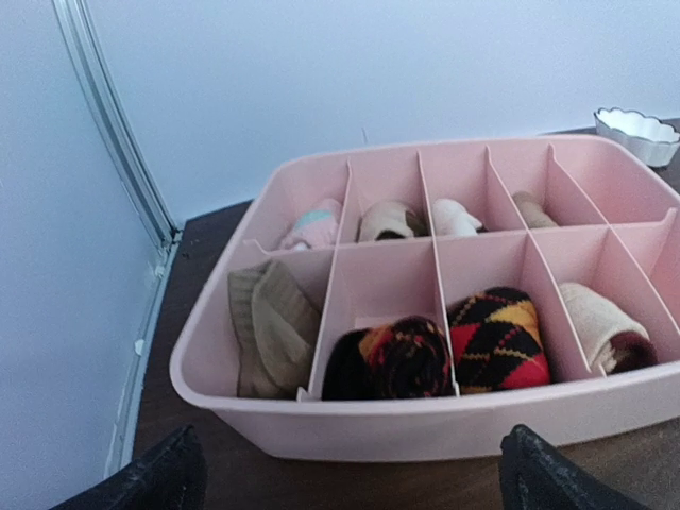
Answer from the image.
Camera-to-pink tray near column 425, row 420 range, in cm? The range from the camera to the pink tray near column 425, row 420 is 11.8 cm.
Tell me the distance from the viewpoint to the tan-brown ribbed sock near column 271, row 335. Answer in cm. From where the picture was taken, the tan-brown ribbed sock near column 271, row 335 is about 16.6 cm away.
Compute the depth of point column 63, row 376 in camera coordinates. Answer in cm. From the viewpoint of this photo, point column 63, row 376 is 22.3 cm away.
